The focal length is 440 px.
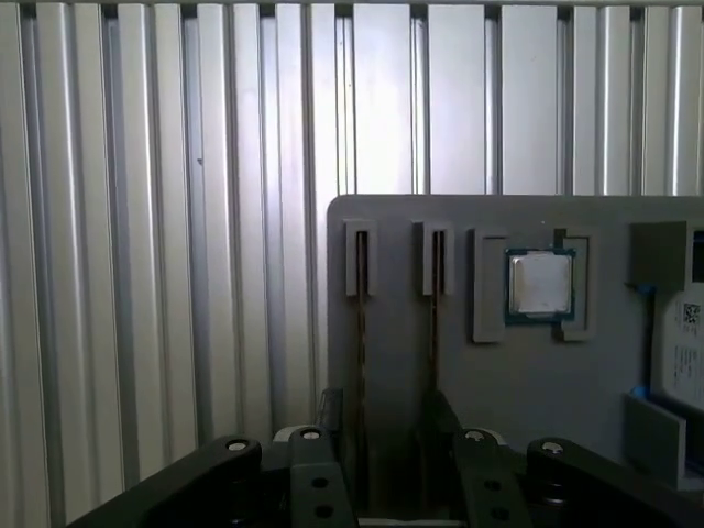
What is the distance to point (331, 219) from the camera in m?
0.221

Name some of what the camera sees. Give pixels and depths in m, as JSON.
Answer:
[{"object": "processor chip", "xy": [539, 284], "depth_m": 0.216}, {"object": "ribbed counter", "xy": [166, 274], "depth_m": 0.228}, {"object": "ram", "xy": [362, 330], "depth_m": 0.222}, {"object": "grey holder plate", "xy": [528, 386], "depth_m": 0.230}]

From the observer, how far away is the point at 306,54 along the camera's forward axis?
0.738 feet

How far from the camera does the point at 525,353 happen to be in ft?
0.751

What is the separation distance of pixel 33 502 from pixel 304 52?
28.0 centimetres

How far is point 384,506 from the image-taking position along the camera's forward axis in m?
0.230

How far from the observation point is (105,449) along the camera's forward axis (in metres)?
0.231

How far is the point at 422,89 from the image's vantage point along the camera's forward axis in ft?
0.749

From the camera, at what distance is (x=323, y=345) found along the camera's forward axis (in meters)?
0.232

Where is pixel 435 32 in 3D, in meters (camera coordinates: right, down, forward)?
(0.043, -0.124, 0.226)

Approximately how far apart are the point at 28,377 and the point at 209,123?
0.542 feet

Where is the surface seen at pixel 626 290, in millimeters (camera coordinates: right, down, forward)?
(146, 12, 230)

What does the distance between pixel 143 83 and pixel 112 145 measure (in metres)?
0.036

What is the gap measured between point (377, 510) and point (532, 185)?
0.192m

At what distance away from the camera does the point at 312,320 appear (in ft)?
0.765
